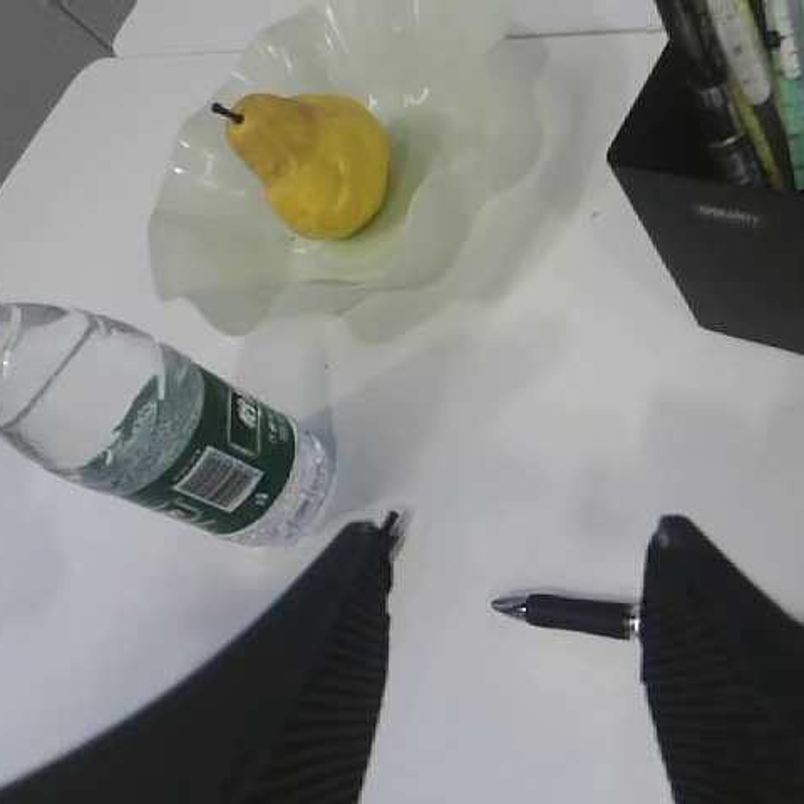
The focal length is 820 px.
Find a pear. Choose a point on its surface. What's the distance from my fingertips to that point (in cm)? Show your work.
Where the fingertips would meet: at (507, 542), depth ≈ 12.1 cm
Pear: at (319, 161), depth ≈ 40.5 cm
Forward = object depth - fingertip depth = 40.5 - 12.1 = 28.4 cm
Right of the fingertips ≈ -9.5 cm
Down from the fingertips ≈ -12.8 cm
Total distance = √(forward² + right² + down²) = √(28.4² + (-9.5)² + (-12.8)²) = 32.6 cm
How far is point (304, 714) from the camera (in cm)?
7.7
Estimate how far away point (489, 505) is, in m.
0.33
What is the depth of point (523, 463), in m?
0.34
